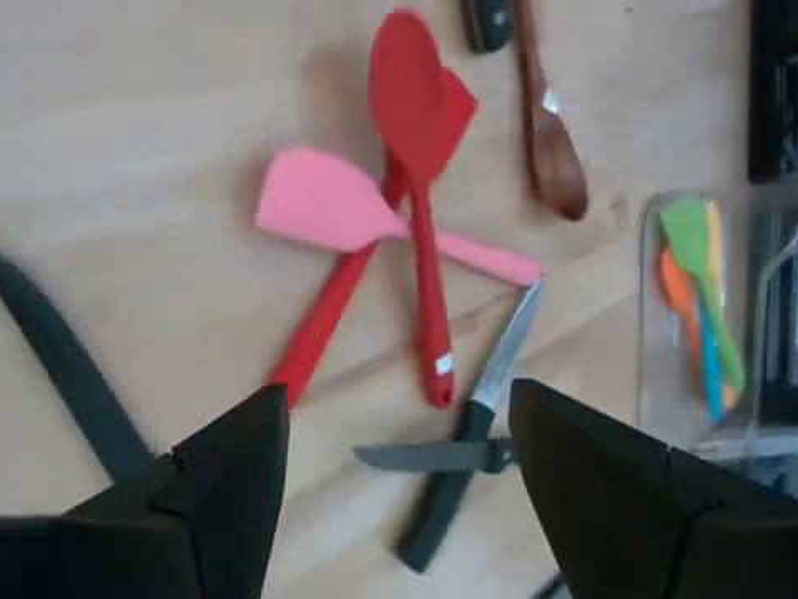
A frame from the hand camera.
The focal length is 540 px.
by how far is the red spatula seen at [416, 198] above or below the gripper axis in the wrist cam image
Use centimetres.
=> up: 1.6
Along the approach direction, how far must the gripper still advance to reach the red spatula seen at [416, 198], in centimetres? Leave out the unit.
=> 15.9
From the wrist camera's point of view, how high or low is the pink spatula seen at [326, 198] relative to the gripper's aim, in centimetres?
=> up: 1.9
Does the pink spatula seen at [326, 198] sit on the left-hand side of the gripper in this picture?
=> yes
